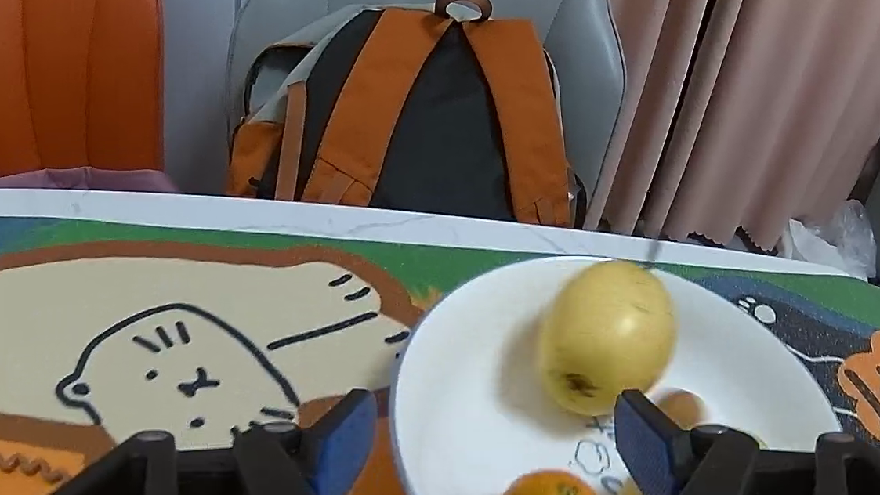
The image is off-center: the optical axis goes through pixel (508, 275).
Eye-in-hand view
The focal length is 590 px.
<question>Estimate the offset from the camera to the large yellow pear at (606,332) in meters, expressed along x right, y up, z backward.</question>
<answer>0.044, -0.029, -0.234</answer>
